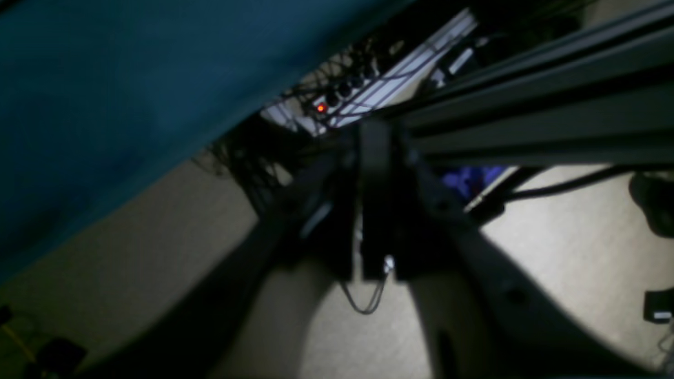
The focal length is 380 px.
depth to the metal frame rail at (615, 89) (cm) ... 16.4
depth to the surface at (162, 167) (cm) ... 21.1
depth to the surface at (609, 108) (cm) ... 17.0
